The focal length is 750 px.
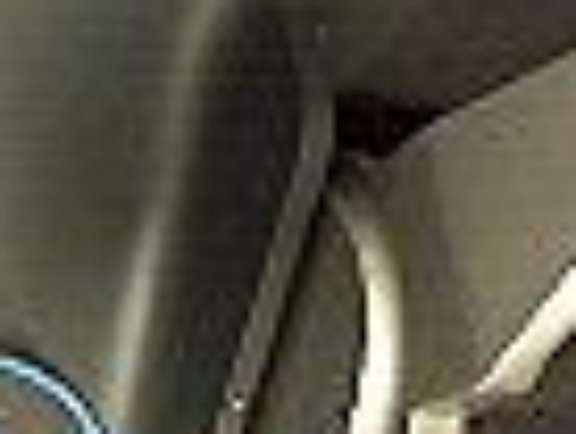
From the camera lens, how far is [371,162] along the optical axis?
247 millimetres

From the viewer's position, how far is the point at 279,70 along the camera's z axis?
24.6 centimetres

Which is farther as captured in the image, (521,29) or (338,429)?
(521,29)

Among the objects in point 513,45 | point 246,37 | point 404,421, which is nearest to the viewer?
point 404,421

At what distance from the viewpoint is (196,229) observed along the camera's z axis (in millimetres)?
261

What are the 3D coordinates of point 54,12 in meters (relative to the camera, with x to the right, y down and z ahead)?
(-0.076, -0.067, 0.235)

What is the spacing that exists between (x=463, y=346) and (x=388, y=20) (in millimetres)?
165

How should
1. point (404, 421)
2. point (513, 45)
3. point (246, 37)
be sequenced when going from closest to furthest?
1. point (404, 421)
2. point (246, 37)
3. point (513, 45)

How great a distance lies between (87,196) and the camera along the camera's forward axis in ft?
0.830

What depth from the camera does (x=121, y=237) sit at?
261 mm

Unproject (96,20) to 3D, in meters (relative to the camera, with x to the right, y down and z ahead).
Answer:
(-0.063, -0.065, 0.242)

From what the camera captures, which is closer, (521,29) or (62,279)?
(62,279)

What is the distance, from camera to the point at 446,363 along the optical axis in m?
0.203

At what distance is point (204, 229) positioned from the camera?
0.258 metres

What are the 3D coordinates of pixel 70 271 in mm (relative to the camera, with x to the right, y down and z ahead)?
(-76, 19, 256)

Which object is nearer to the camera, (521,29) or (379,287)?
(379,287)

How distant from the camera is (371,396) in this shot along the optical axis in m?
0.217

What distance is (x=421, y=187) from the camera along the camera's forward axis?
0.726 ft

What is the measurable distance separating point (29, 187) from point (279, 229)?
85mm

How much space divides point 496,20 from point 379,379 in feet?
0.630

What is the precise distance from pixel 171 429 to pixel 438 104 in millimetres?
178

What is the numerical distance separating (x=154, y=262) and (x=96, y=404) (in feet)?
0.192

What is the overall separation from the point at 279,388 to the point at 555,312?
0.100 m
